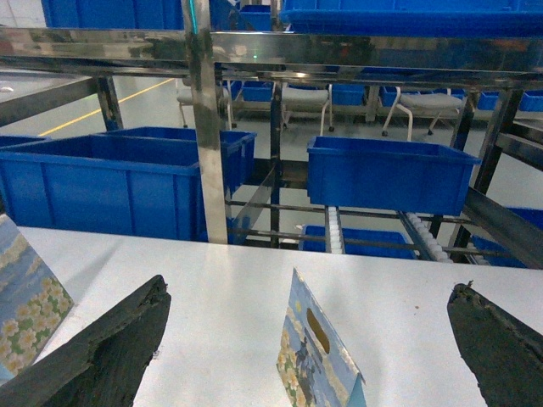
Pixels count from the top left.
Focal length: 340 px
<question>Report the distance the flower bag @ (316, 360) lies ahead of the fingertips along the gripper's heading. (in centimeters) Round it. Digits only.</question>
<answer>13</answer>
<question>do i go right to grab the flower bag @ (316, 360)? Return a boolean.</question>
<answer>True</answer>
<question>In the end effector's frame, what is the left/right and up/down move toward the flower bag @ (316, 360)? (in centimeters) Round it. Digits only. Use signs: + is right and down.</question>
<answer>[2, 21]</answer>
